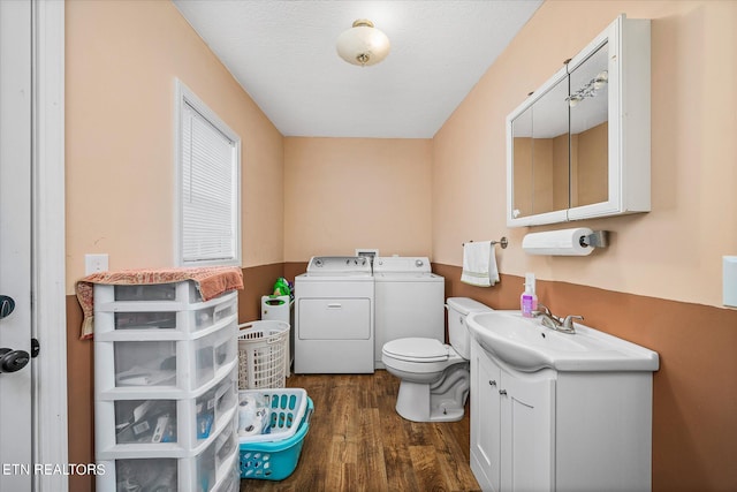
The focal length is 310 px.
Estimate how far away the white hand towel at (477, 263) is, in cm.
203.4
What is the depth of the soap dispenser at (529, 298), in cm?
148.2
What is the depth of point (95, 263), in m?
1.083
